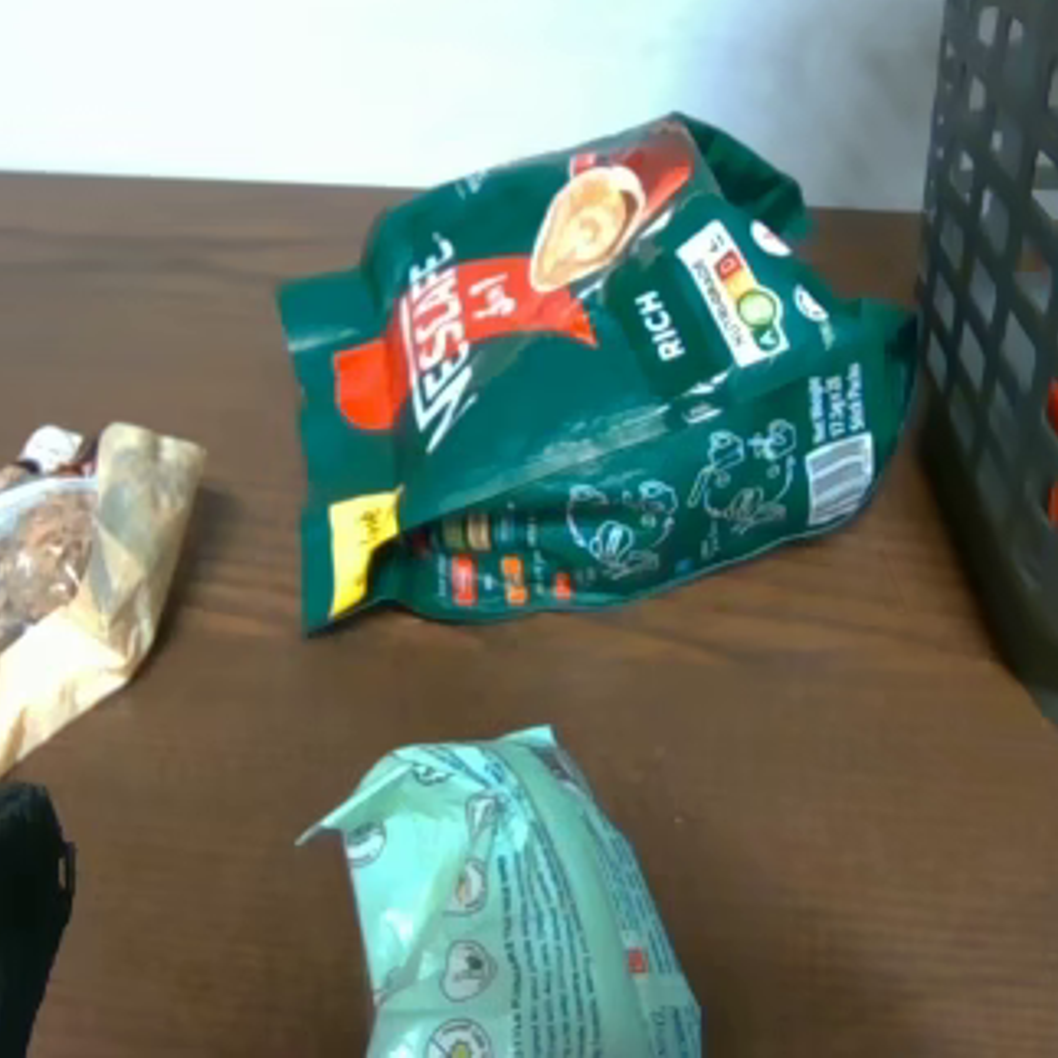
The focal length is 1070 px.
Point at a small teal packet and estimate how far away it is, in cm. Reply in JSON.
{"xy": [509, 895], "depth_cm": 21.4}
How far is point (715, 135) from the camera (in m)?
0.39
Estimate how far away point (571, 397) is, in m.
0.31
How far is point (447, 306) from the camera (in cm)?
38.1
